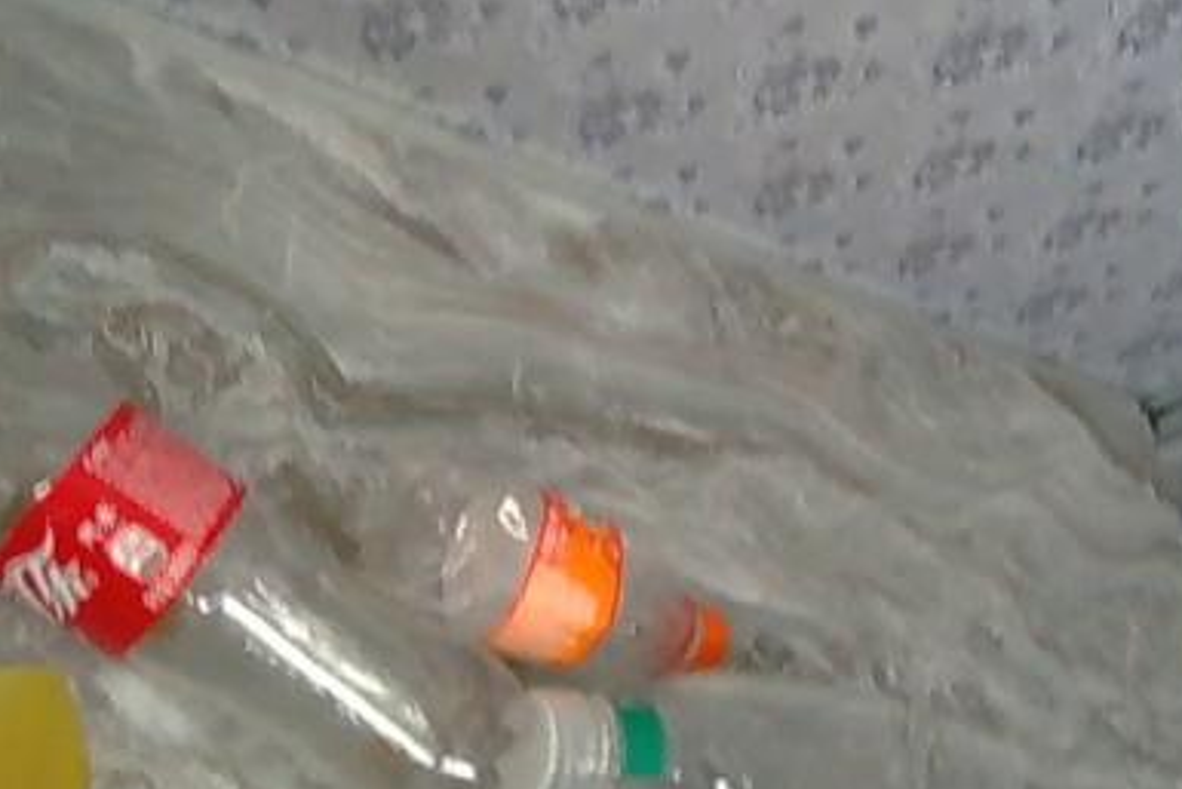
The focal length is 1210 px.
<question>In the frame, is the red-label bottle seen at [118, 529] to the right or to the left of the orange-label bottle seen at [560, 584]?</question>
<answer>left</answer>
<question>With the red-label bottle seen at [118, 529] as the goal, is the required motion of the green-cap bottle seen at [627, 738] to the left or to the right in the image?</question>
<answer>left</answer>
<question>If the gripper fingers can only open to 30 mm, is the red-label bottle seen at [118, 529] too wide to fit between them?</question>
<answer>yes</answer>
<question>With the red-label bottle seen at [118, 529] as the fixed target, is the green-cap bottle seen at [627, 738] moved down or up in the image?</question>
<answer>up</answer>
